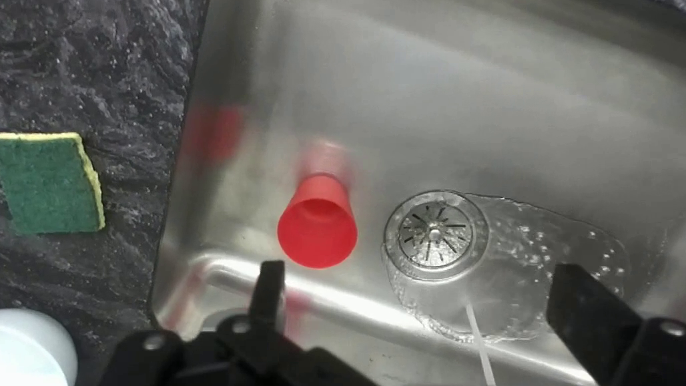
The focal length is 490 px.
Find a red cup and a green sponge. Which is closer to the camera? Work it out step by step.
Red cup: at (317, 228), depth: about 46.9 cm
Green sponge: at (47, 175), depth: about 37.6 cm
Compare the depths: 37.6 < 46.9
Answer: green sponge
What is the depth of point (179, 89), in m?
0.35
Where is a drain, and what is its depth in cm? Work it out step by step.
Location: (436, 230)
Edge pixels: (390, 257), (481, 213)
Size in pixels = sqrt((481 - 390)^2 + (257 - 213)^2) = 101 px
Actual size: about 11.5 cm
Distance = focal length * actual size / size in pixels = 490 * 11.5 / 101 = 55.8 cm
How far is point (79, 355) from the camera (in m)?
0.48
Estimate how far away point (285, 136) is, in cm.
51.8
